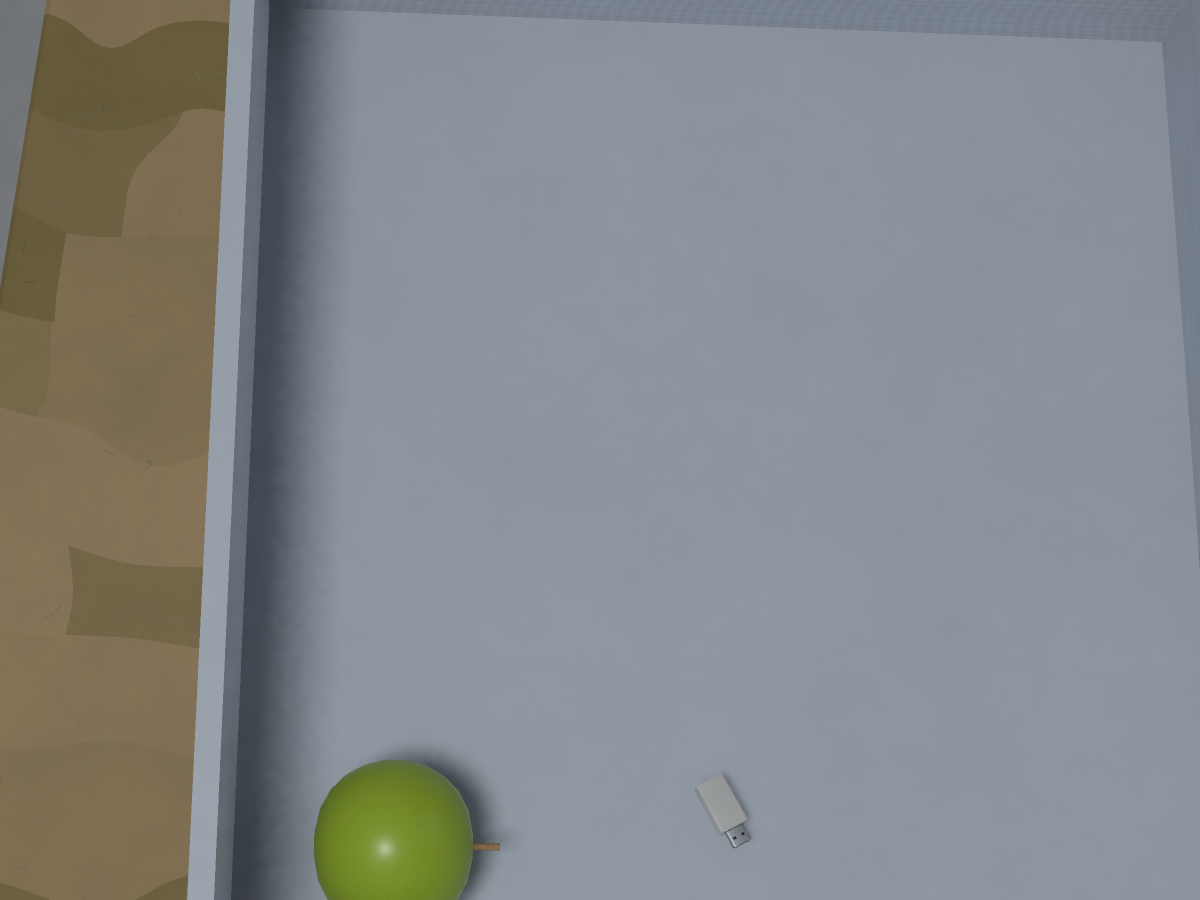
Euclidean point column 245, row 386–the plug at column 724, row 810 (metres): 0.244
the plug at column 724, row 810 distance from lens (metres): 1.087
point column 410, row 279 depth (metres): 1.156
true distance point column 42, row 842 to point column 470, row 25 (metres): 0.383
estimated depth of point column 470, row 25 (metres): 1.196
point column 429, row 274 camera distance (metres): 1.157
point column 42, row 842 camera depth (metres): 1.072
point column 245, row 386 depth value (metres): 1.073
